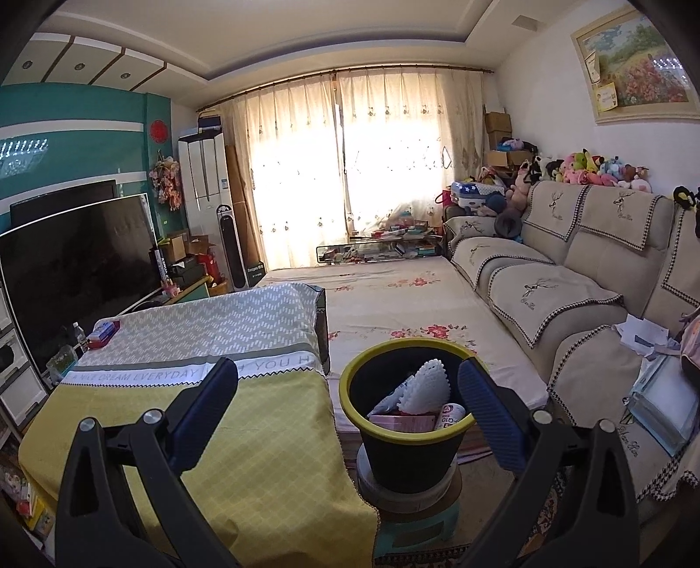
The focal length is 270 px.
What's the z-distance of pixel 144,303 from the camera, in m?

~1.694 m.

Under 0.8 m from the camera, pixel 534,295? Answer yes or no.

No.

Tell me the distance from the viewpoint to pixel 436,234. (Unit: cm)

~264.0 cm.

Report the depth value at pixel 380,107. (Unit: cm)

~242.5 cm.

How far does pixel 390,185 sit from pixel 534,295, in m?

~2.142 m.

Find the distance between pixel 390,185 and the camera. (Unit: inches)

~108.5 in.

